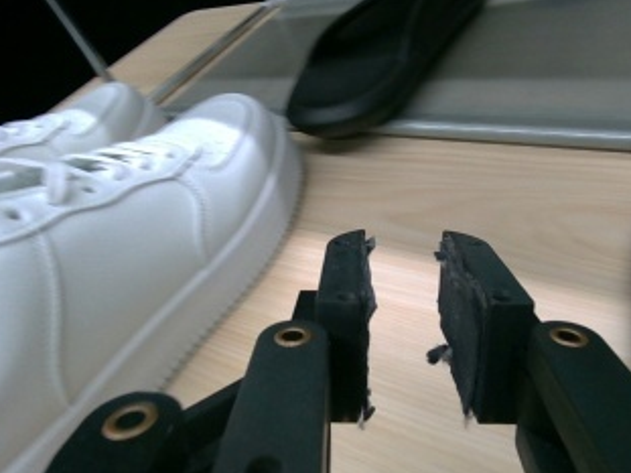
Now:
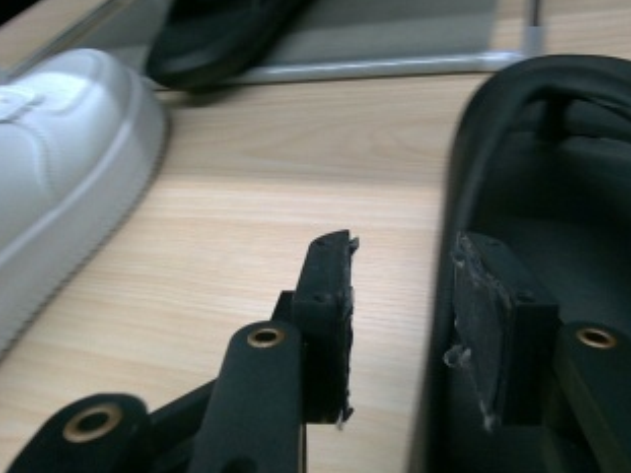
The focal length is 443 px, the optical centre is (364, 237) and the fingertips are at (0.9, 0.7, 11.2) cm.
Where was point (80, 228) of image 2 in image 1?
[223, 287]
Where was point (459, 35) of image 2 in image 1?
out of view
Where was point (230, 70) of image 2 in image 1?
[372, 122]
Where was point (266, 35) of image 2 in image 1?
[410, 85]
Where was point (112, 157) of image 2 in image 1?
[257, 214]
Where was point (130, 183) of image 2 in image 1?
[270, 239]
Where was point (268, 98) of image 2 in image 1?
[410, 154]
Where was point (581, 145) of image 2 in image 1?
out of view
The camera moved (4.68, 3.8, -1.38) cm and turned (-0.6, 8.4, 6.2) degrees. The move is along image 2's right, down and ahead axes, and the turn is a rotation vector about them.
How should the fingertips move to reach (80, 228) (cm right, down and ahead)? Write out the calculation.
In image 1: (223, 287)
Lens distortion: small
Corrected for the turn = (223, 287) rotated by (0.6, -8.4, -6.2) degrees = (154, 305)
Parallax in y = 305 - 228 = 77 px
Pixels from centre = 305 - 237 = 68 px
Depth = (focal length · move down - pixels from centre · move ahead) / parallax = (443 · 3.8 - 68 · (-1.38)) / 77 = (1683.4 - (-93.84)) / 77 = 1777.24 / 77 = 23.1 cm
Right of the camera ≈ -15.0 cm
Down from the camera ≈ -0.5 cm
From the fingertips = (right, down, depth) - fingertips = (-15.0, -0.5, 23.1) - (0.9, 0.7, 11.2) = (-15.9, -1.2, 11.9) cm
Would closing now pinch that exact spot? no
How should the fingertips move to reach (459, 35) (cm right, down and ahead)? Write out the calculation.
In image 1: out of view, so can't triangulate
Depth by eye ≈ 29.0 cm
Right of the camera = (x - centre x) · depth / focal length = (459 - 364) · 29.0 / 443 = 6.2 cm
Down from the camera = (y - centre y) · depth / focal length = (35 - 237) · 29.0 / 443 = -13.2 cm
From the fingertips = (right, down, depth) - fingertips = (6.2, -13.2, 29.0) - (0.9, 0.7, 11.2) = (5.3, -13.9, 17.8) cm
Would closing now pinch that exact spot? no
